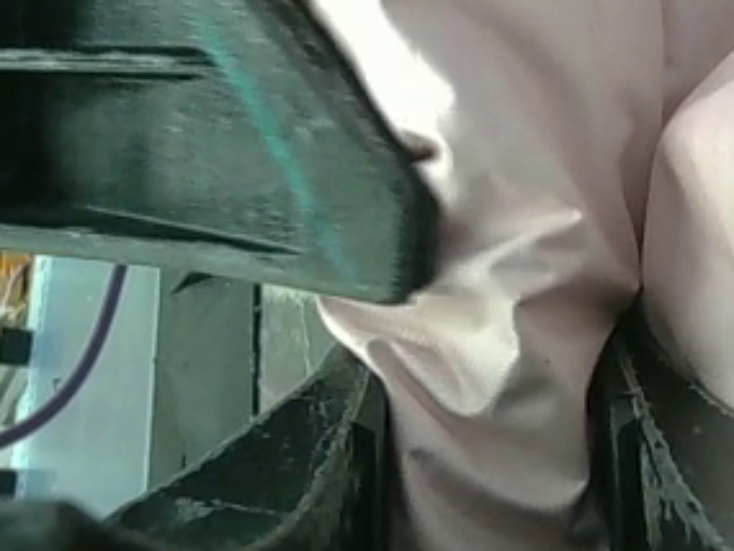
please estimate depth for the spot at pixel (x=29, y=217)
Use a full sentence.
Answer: From the lens, the spot at pixel (x=29, y=217) is about 5.5 inches away.
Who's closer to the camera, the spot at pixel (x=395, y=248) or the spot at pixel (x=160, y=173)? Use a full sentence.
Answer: In the depth comparison of the spot at pixel (x=395, y=248) and the spot at pixel (x=160, y=173), the closer one is the spot at pixel (x=395, y=248).
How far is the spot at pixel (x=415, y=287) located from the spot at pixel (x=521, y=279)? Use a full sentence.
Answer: As the crow flies, the spot at pixel (x=415, y=287) to the spot at pixel (x=521, y=279) is 0.5 inches.
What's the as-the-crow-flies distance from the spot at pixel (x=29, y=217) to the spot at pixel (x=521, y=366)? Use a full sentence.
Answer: The vector from the spot at pixel (x=29, y=217) to the spot at pixel (x=521, y=366) has a length of 2.8 inches.
